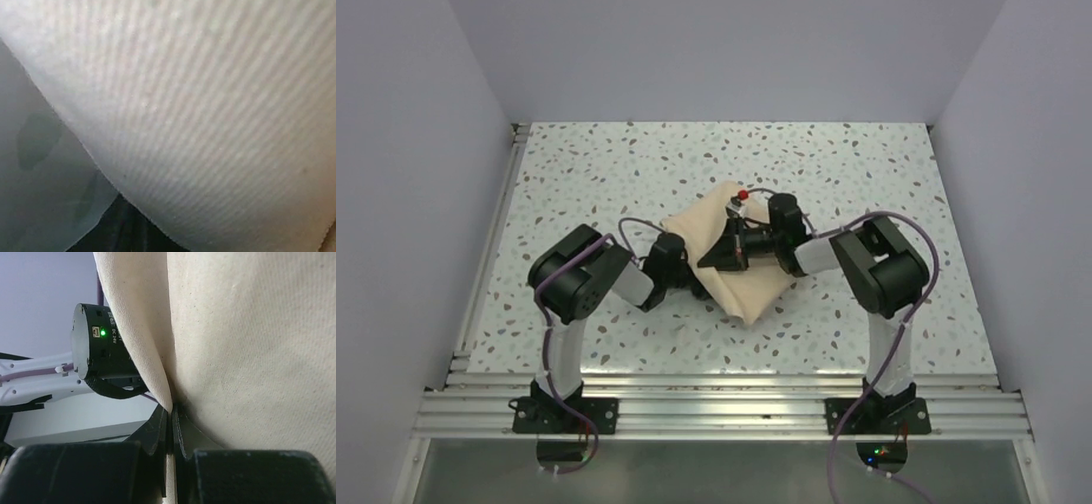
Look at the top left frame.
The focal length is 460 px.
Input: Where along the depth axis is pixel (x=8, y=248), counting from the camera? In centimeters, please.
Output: 9.2cm
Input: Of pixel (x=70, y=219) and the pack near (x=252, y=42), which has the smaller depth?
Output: The pack near (x=252, y=42)
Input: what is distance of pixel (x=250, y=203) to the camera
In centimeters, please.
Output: 7.6cm
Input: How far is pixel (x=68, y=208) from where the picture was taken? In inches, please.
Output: 4.4in
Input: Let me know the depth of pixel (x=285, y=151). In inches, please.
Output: 2.6in
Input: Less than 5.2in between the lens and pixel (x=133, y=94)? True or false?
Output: True
